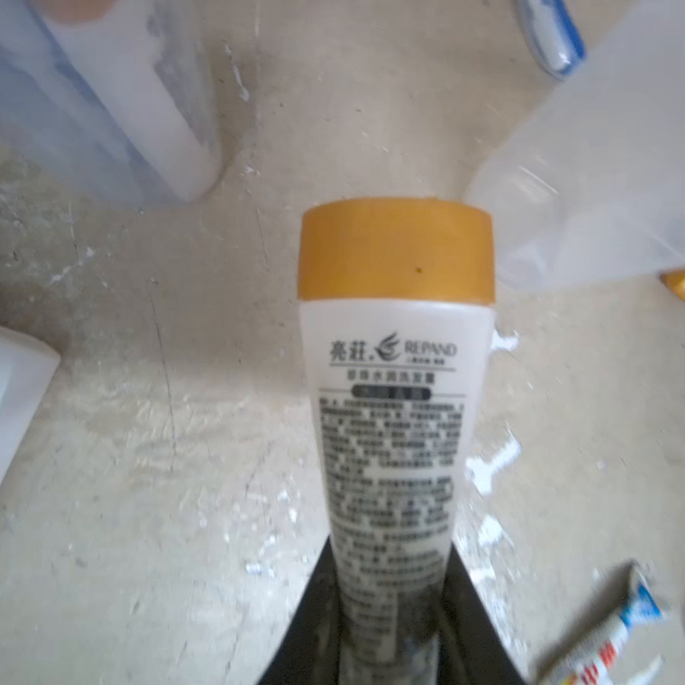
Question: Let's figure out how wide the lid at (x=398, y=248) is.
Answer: 18mm

